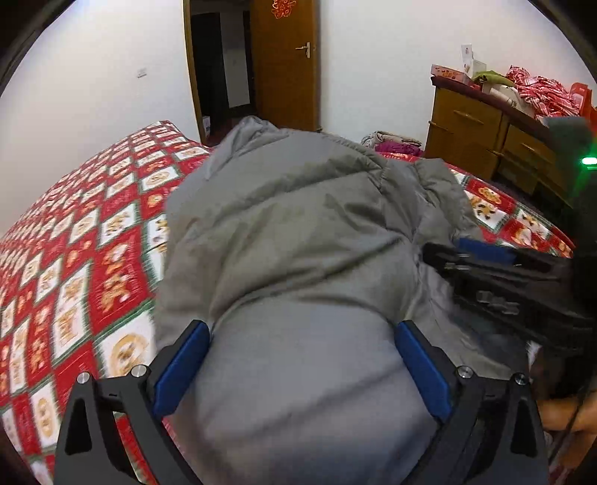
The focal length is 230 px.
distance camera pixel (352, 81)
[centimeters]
134.1 cm

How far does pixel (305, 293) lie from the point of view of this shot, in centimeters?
12.1 cm

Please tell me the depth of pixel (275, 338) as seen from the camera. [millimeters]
105 mm

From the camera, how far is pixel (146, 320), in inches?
6.8 in

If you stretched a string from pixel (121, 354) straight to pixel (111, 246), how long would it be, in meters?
0.178 m

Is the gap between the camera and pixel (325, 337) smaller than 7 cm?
No

